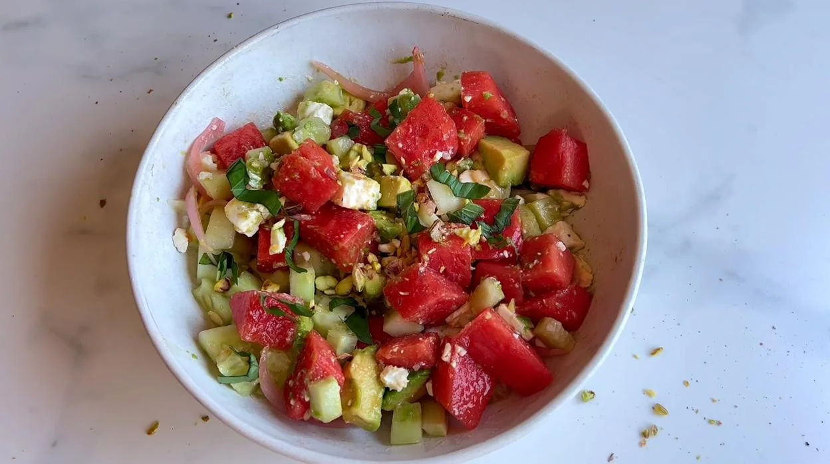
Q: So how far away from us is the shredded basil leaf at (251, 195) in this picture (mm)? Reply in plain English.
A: Close to 308mm.
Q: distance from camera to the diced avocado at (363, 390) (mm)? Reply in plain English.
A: Approximately 285mm.
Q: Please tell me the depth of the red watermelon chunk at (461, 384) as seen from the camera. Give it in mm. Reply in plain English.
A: About 289mm.
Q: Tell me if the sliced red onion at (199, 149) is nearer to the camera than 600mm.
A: Yes.
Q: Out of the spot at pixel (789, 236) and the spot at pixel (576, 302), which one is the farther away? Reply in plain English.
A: The spot at pixel (789, 236) is farther.
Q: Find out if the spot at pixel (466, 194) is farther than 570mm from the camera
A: No.
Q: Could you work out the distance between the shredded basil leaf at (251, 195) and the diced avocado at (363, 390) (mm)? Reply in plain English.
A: I'd say 84mm.
